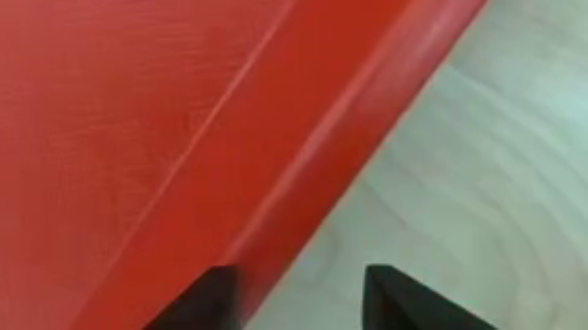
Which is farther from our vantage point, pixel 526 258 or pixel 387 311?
pixel 526 258

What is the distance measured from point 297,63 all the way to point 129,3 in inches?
1.10

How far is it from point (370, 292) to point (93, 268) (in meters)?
0.05

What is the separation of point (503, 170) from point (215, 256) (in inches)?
2.00

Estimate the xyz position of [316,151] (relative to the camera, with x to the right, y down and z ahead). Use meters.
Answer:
(0.003, -0.002, 0.098)

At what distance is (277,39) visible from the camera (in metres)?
0.11

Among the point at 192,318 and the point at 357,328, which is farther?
the point at 357,328

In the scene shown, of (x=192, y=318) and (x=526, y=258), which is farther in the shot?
(x=526, y=258)

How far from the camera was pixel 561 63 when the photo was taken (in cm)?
11.6

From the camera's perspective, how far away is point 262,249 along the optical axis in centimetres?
10.1

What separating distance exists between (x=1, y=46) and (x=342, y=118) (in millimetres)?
54

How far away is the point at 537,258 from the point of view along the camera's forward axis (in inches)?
4.87

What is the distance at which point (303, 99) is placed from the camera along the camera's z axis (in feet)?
0.33

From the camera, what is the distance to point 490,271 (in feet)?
0.40

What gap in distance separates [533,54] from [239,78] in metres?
0.05

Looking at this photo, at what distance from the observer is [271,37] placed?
11.0cm

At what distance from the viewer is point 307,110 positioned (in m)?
0.10

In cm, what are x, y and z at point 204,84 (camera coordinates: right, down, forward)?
(-1.5, -1.3, 11.1)

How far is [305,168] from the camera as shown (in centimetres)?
9.9

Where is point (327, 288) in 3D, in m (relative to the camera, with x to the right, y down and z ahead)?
(0.005, 0.021, 0.119)
